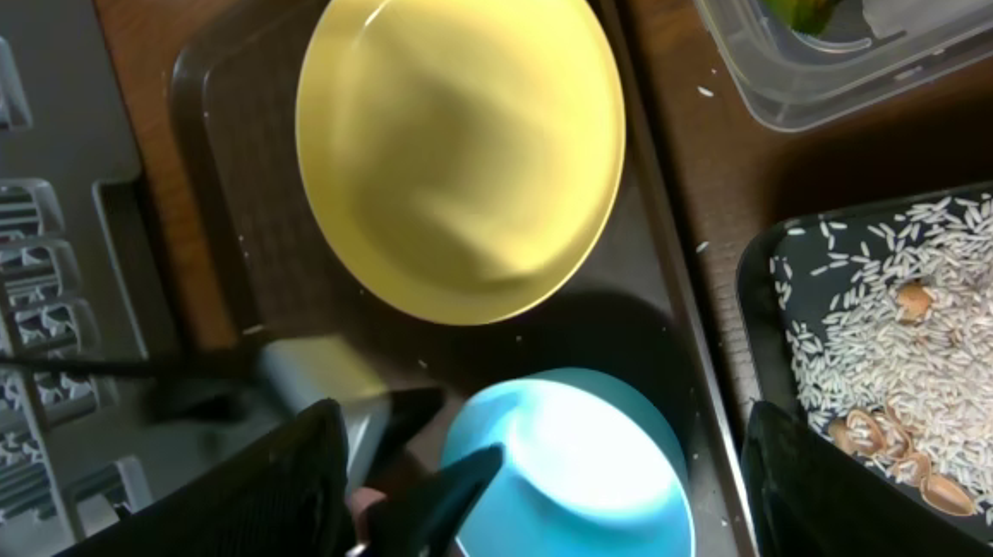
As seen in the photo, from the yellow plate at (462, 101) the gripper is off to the right.
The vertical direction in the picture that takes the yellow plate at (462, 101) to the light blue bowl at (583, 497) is down.
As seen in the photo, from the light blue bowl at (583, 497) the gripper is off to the left.
